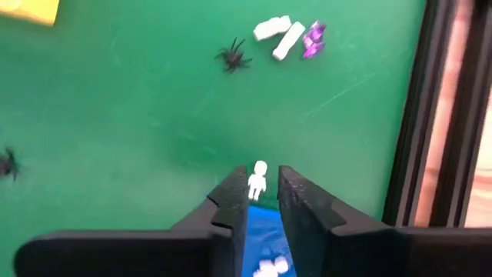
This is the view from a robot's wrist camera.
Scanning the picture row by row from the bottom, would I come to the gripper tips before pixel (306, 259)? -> No
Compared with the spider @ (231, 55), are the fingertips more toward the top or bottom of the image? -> Bottom
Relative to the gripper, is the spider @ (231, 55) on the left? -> Yes
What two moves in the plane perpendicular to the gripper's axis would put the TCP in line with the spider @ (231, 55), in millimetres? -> Left: 23 millimetres / up: 45 millimetres
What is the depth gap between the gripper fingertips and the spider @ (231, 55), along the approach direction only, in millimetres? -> Around 158 millimetres
